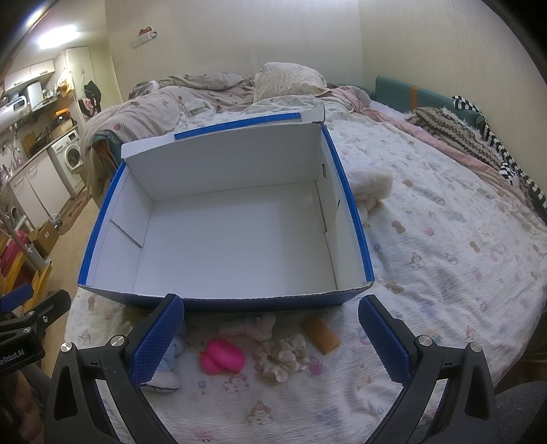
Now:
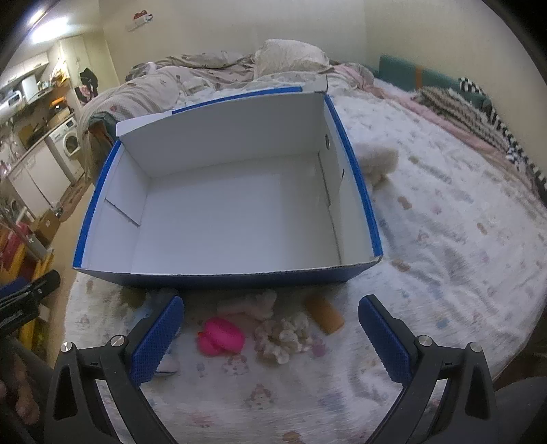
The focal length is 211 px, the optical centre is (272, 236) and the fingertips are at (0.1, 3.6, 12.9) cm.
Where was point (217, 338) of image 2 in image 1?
[218, 357]
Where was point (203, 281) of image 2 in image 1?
[206, 304]
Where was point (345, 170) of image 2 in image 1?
[340, 200]
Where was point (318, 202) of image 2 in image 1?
[314, 229]
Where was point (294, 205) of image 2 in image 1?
[292, 232]
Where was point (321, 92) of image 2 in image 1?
[318, 123]
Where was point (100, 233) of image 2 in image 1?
[105, 253]
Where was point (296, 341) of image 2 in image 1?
[295, 360]
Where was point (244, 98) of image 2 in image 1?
[244, 127]
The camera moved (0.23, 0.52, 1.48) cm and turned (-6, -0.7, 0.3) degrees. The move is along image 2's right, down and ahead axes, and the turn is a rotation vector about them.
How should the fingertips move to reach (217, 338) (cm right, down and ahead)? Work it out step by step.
Match in image 1: (218, 357)
Lens distortion: too large to triangulate
Estimated depth ≈ 19.4 cm
Right of the camera ≈ -5.6 cm
Down from the camera ≈ 10.5 cm
From the fingertips = (right, down, depth) - fingertips = (-5.6, 10.5, 19.4) - (0.1, 3.6, 12.9) = (-5.7, 6.9, 6.5) cm
Between the fingers? no
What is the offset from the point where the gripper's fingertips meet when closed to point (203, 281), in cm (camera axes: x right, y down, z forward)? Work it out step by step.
Match in image 1: (206, 304)
Lens distortion: small
Corrected for the turn = (206, 304) rotated by (6, 0.7, -0.3) degrees = (211, 280)
Parallax in x = 211 - 203 = 8 px, too small to triangulate
Estimated depth ≈ 19.5 cm
Right of the camera ≈ -6.7 cm
Down from the camera ≈ 4.4 cm
From the fingertips = (right, down, depth) - fingertips = (-6.7, 4.4, 19.5) - (0.1, 3.6, 12.9) = (-6.8, 0.8, 6.6) cm
Between the fingers? no
